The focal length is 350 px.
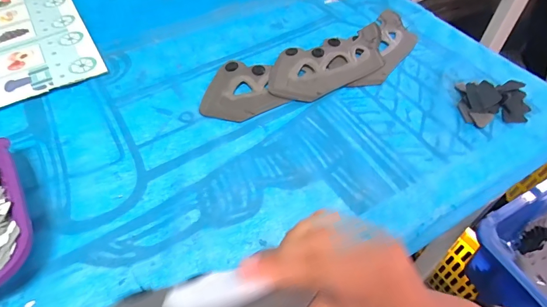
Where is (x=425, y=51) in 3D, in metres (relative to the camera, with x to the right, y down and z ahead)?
(0.244, -0.164, 0.564)

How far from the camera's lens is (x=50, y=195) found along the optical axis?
39.3 centimetres

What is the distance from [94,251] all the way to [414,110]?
41.4 centimetres

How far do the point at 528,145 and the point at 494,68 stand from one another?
158mm

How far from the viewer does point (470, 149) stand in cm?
42.1

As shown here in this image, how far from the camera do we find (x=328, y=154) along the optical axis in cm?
42.0

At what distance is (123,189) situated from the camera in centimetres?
39.7

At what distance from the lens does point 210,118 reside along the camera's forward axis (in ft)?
1.522

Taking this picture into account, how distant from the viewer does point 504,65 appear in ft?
1.755

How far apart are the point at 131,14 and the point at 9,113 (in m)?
0.273

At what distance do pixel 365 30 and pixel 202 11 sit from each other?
11.85 inches

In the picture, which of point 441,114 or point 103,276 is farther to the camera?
point 441,114

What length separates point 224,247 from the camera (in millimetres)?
346

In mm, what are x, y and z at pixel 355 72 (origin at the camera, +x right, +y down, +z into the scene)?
(119, -119, 511)

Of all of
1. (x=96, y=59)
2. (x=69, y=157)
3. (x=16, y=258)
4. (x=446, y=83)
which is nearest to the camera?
(x=16, y=258)

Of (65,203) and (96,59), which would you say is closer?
(65,203)

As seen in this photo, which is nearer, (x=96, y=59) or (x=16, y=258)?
(x=16, y=258)

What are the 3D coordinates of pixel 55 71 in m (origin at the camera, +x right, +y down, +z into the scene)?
(-0.330, -0.124, 0.533)

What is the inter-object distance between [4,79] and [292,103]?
0.433 metres

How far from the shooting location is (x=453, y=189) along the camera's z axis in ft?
1.245

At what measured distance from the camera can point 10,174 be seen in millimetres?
365

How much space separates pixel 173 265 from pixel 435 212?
0.885 feet

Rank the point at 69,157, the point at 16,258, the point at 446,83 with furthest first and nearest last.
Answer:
the point at 446,83, the point at 69,157, the point at 16,258
